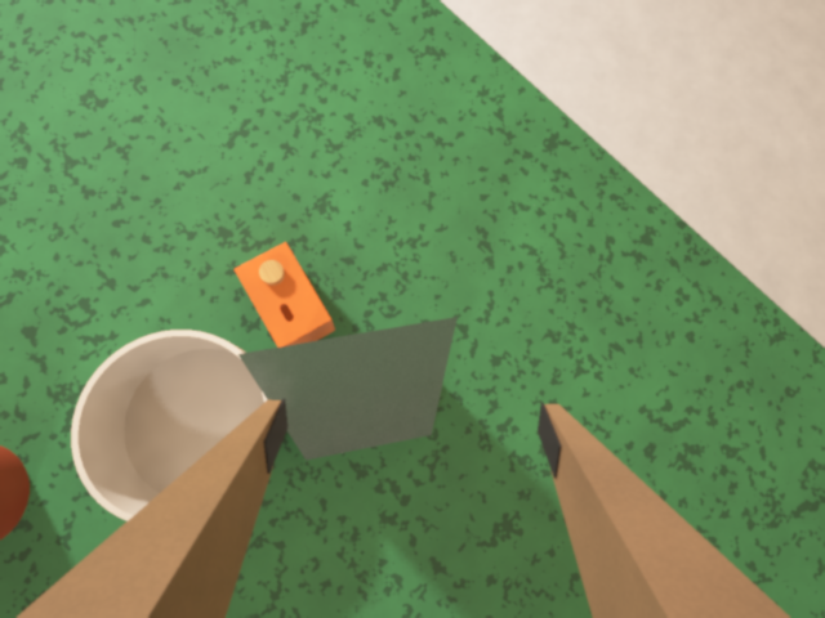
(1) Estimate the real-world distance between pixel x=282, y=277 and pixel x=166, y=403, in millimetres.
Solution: 126mm
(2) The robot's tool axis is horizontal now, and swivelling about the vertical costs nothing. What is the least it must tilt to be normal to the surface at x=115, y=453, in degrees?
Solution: 2°
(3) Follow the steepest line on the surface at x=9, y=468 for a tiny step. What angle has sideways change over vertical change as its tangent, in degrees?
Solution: 0°
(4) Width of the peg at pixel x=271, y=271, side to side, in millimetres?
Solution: 16mm
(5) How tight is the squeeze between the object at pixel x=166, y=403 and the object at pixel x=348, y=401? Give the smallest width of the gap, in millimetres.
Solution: 9mm
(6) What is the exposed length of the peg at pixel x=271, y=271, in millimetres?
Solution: 7mm
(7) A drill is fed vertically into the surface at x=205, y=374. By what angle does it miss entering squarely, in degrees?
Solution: 0°
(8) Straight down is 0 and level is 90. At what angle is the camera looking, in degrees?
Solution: 13°
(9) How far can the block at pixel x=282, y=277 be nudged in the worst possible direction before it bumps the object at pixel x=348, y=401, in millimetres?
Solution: 19mm
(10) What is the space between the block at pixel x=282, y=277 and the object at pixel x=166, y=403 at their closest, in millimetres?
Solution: 17mm
